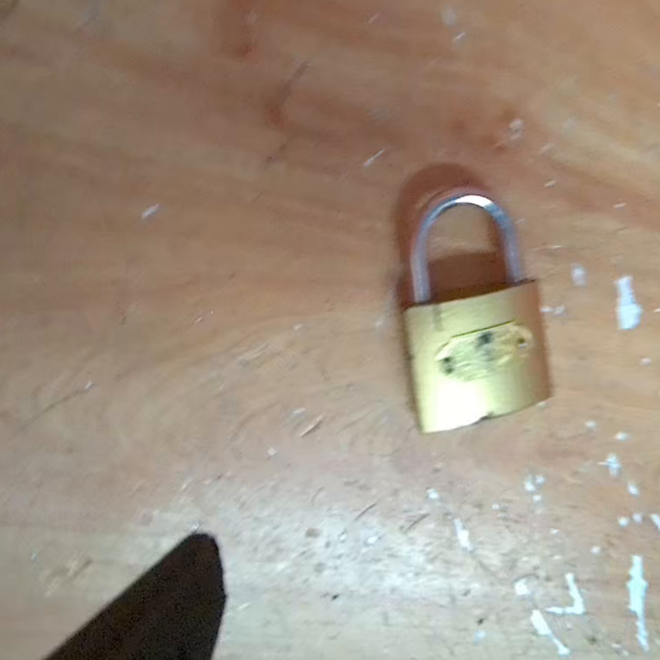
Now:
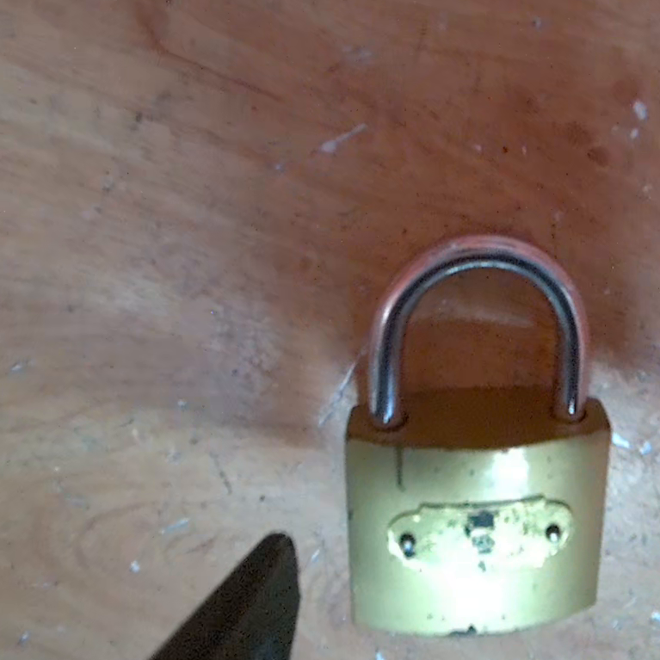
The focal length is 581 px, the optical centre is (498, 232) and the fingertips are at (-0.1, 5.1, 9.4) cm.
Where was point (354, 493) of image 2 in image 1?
[413, 344]
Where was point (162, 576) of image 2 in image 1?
[289, 456]
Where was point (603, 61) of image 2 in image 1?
[494, 103]
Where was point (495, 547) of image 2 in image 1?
[494, 355]
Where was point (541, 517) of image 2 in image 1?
[514, 334]
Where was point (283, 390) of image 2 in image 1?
[356, 308]
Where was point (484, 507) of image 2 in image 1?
[485, 330]
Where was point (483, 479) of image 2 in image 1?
[481, 313]
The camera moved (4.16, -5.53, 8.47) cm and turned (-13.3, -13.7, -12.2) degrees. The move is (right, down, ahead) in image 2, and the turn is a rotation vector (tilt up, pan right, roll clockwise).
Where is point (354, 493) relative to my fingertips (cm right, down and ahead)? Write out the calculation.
Same point in image 1: (413, 344)
Lens distortion: small
With the camera's turn undone = (413, 344) rotated by (13.3, 13.7, 12.2) degrees = (545, 202)
Shift in y = 202 − 493 = -291 px
Pixels from centre = 202 − 232 = -30 px
Depth = (focal length × move down − pixels from centre × move ahead) / shift = (581 × (-5.53) − (-30) × 8.47) / (-291) = (-3212.93 − (-254.1)) / (-291) = -2958.83 / (-291) = 10.2 cm
Right of the camera ≈ -2.5 cm
Down from the camera ≈ 4.3 cm
From the fingertips = (right, down, depth) − fingertips = (-2.5, 4.3, 10.2) − (-0.1, 5.1, 9.4) = (-2.4, -0.8, 0.8) cm
Between the fingers? maybe
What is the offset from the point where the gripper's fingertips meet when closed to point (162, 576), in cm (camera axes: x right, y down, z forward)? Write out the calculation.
Same point in image 1: (289, 456)
Lens distortion: small
With the camera's turn undone = (289, 456) rotated by (13.3, 13.7, 12.2) degrees = (418, 274)
Shift in y = 274 − 576 = -302 px
Pixels from centre = 274 − 232 = 42 px
Depth = (focal length × move down − pixels from centre × move ahead) / shift = (581 × (-5.53) − 42 × 8.47) / (-302) = (-3212.93 − 355.74) / (-302) = -3568.67 / (-302) = 11.8 cm
Right of the camera ≈ -6.9 cm
Down from the camera ≈ 6.6 cm
From the fingertips = (right, down, depth) − fingertips = (-6.9, 6.6, 11.8) − (-0.1, 5.1, 9.4) = (-6.8, 1.5, 2.4) cm
Between the fingers? no
